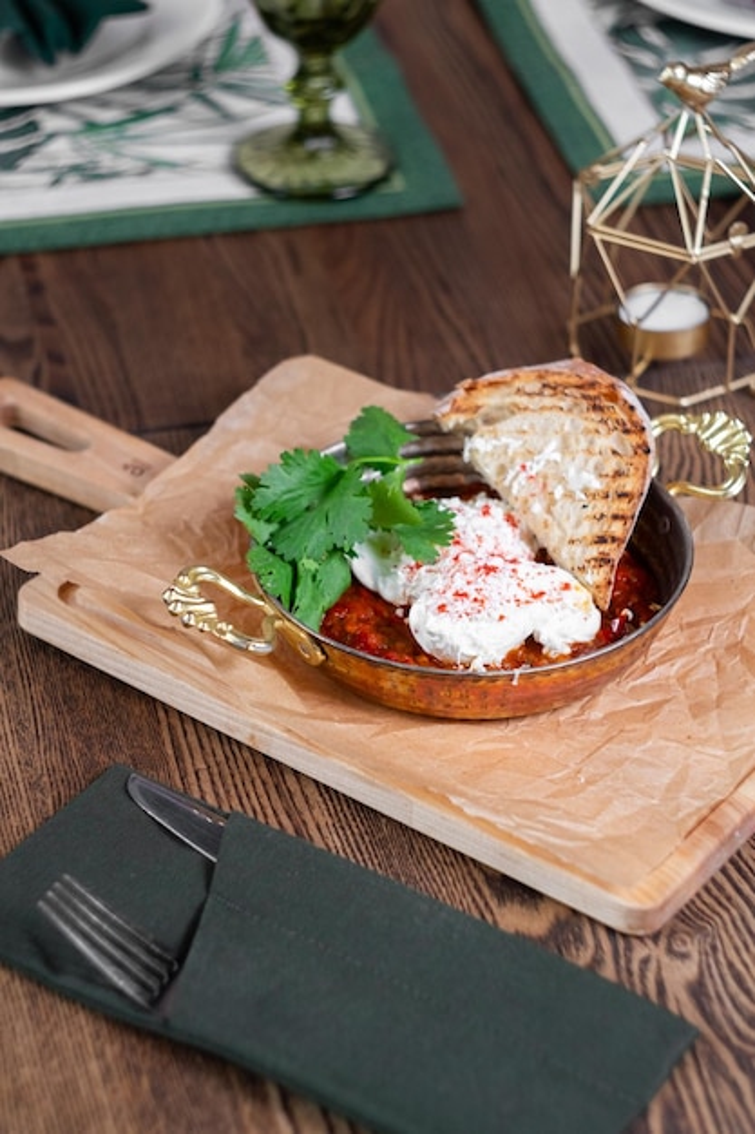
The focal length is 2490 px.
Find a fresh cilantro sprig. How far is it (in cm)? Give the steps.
Position in the image: (334, 515)
Endpoints: (250, 569), (411, 461)
Size in pixels = sqrt((411 - 250)**2 + (569 - 461)**2) = 194 px
Actual size ~ 7.6 cm
Distance = focal length * actual size / size in pixels = 2490 * 7.6 / 194 = 97.5 cm
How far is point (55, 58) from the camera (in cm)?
137.4
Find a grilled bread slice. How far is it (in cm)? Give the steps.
Position in the image: (560, 459)
Endpoints: (500, 372), (623, 549)
Size in pixels = sqrt((623 - 500)**2 + (549 - 372)**2) = 216 px
Actual size ~ 8.6 cm
Distance = focal length * actual size / size in pixels = 2490 * 8.6 / 216 = 99.1 cm
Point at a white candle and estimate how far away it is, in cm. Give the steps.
Position in the image: (663, 308)
Endpoints: (620, 308), (708, 310)
Size in pixels = sqrt((708 - 620)**2 + (310 - 308)**2) = 88 px
Actual size ~ 4.3 cm
Distance = focal length * actual size / size in pixels = 2490 * 4.3 / 88 = 121.7 cm
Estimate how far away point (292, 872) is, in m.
0.885
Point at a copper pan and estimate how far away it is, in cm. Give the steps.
Position in the image: (489, 685)
Endpoints: (191, 625), (739, 490)
Size in pixels = sqrt((739 - 191)**2 + (625 - 490)**2) = 564 px
Actual size ~ 21.3 cm
Distance = focal length * actual size / size in pixels = 2490 * 21.3 / 564 = 94.0 cm
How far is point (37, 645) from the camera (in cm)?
101.7
